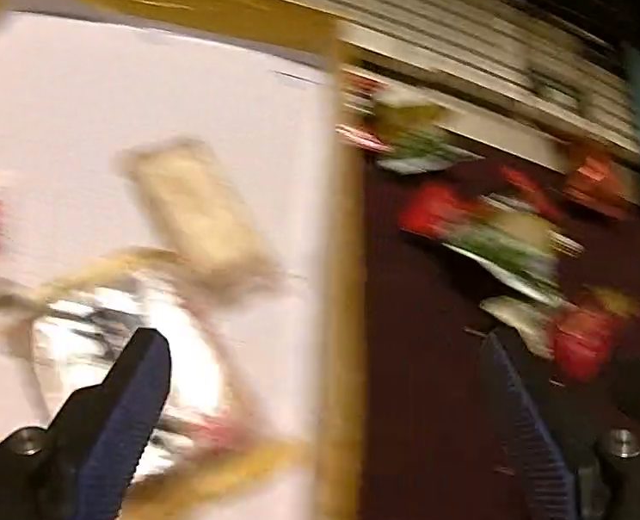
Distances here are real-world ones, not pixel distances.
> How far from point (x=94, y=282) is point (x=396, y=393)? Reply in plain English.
Roughly 5.3 inches.
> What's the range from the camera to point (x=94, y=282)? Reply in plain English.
The depth is 7.3 inches.
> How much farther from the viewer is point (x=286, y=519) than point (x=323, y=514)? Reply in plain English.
Just about 1.1 inches.
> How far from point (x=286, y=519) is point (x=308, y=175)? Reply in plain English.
It's about 6.7 inches.
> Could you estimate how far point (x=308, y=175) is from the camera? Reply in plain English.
Somewhere near 10.9 inches.
